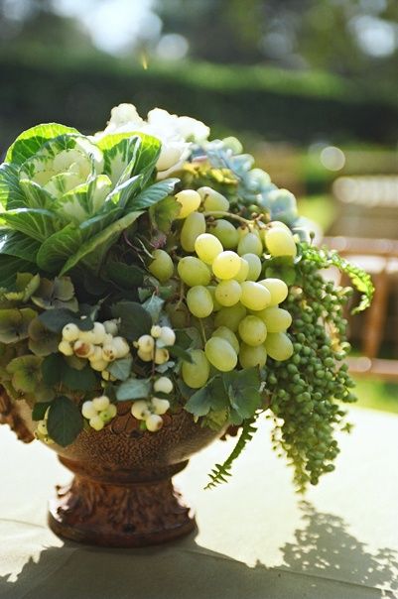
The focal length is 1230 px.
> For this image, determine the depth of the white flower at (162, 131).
80.7 cm.
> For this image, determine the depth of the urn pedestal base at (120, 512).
85.0 cm.
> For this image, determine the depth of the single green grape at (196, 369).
74.5 cm.
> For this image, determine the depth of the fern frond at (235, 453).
77.2 cm.
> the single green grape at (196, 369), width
1.8 cm.
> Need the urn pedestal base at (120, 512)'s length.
9.8 cm.
